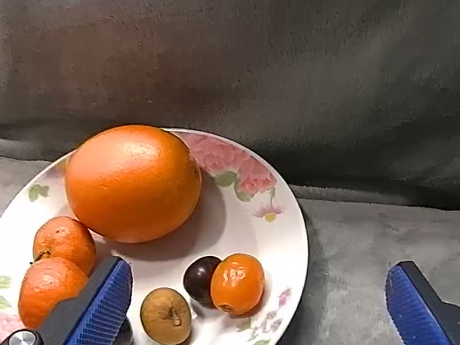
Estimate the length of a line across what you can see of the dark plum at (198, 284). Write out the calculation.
Actual size ≈ 2.2 cm
Endpoints: (196, 301), (204, 256)
Size in pixels = √((204 - 196)² + (301 - 256)²) = 46 px
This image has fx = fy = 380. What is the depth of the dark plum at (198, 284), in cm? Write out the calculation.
Depth = focal length · actual size / size in pixels = 380 · 2.2 / 46 = 18.2 cm
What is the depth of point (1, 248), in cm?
18.2
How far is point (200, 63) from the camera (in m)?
0.203
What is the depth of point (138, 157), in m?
0.181
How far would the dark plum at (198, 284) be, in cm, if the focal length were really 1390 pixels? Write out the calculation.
Depth = focal length · actual size / size in pixels = 1390 · 2.2 / 46 = 66.5 cm
